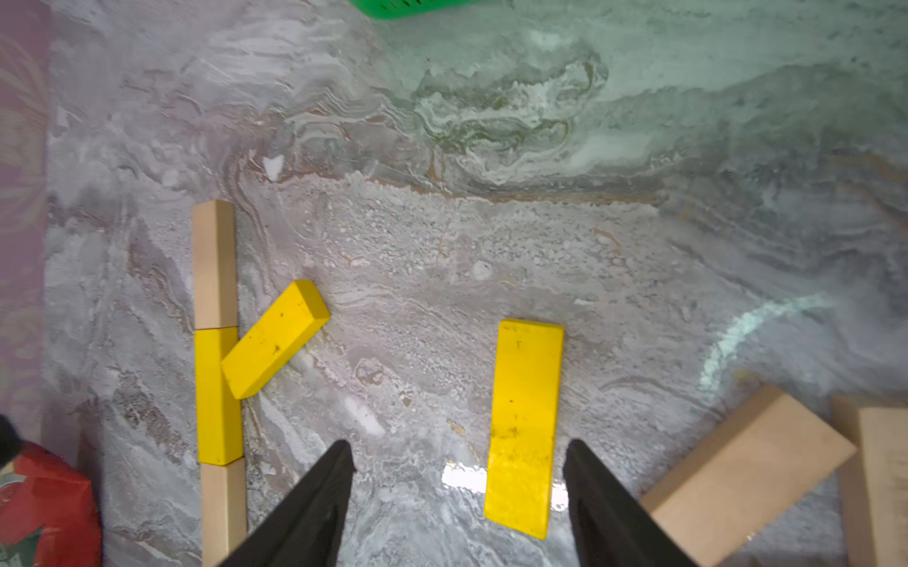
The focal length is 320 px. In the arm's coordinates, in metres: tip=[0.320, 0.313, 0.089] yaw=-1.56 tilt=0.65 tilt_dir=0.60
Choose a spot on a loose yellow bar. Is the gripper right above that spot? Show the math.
Loose yellow bar: at (523, 421)
Where the gripper would land: (507, 399)
Gap right in the picture ~ 0.007 m
Gap up in the picture ~ -0.009 m
Picture right, in the arm's axes = (cos(yaw), sin(yaw)) = (cos(-1.56), sin(-1.56)) = (0.011, -1.000)
Picture up, in the arm's axes = (-sin(yaw), cos(yaw)) = (1.000, 0.011)
Move = gap right * picture right + gap up * picture up = 0.007 * (0.011, -1.000) + (-0.009) * (1.000, 0.011) = (-0.009, -0.007) m
New position = tip + move = (0.320, 0.313) + (-0.009, -0.007) = (0.311, 0.306) m
Distance to move = sqrt((-0.009)**2 + (-0.007)**2) = 0.011 m
Lined up (within 0.02 m)? 0.011 < 0.02, so yes
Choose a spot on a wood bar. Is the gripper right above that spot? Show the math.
Wood bar: at (213, 265)
Where the gripper would land: (507, 399)
Gap right in the picture ~ -0.218 m
Gap up in the picture ~ 0.066 m
Picture right, in the arm's axes = (cos(yaw), sin(yaw)) = (cos(-1.56), sin(-1.56)) = (0.011, -1.000)
Picture up, in the arm's axes = (-sin(yaw), cos(yaw)) = (1.000, 0.011)
Move = gap right * picture right + gap up * picture up = -0.218 * (0.011, -1.000) + 0.066 * (1.000, 0.011) = (0.064, 0.219) m
New position = tip + move = (0.320, 0.313) + (0.064, 0.219) = (0.384, 0.532) m
Distance to move = sqrt(0.064**2 + 0.219**2) = 0.228 m
Lined up (within 0.02 m)? 0.228 >= 0.02, so no
